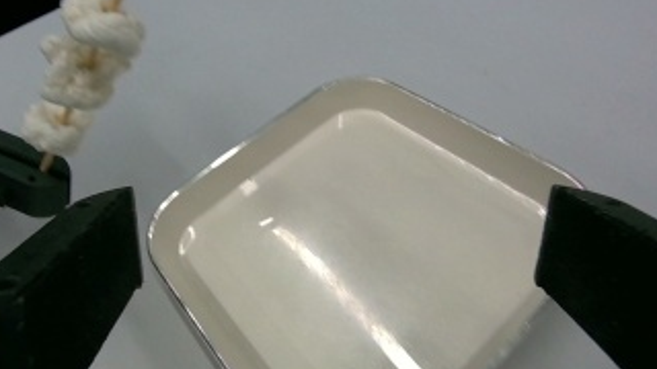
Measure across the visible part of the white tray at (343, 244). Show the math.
True span: about 15.3 cm
Edges: (222, 366), (527, 153)
Span in the image = sqrt((527 - 222)^2 + (366 - 153)^2) = 372 px
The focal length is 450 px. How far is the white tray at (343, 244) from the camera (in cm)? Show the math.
Distance = focal length * true span / span in the image = 450 * 15.3 / 372 = 18.5 cm
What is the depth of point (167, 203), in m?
0.215
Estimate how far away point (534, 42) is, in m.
0.262
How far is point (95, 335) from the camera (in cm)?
7.4
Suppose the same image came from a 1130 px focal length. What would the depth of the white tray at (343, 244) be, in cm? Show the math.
Distance = focal length * true span / span in the image = 1130 * 15.3 / 372 = 46.5 cm
